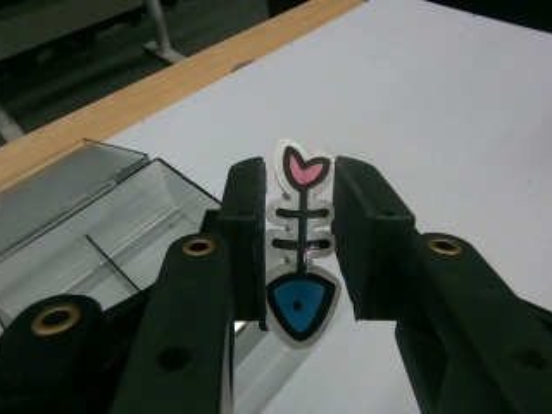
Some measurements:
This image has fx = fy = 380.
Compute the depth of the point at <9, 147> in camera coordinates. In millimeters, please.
Around 360 mm
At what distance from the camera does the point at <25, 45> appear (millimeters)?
Around 1442 mm
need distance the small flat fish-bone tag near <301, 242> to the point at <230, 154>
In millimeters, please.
Around 223 mm
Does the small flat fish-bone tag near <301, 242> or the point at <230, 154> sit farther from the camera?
The point at <230, 154>
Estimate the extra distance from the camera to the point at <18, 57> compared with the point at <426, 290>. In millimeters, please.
Around 1666 mm
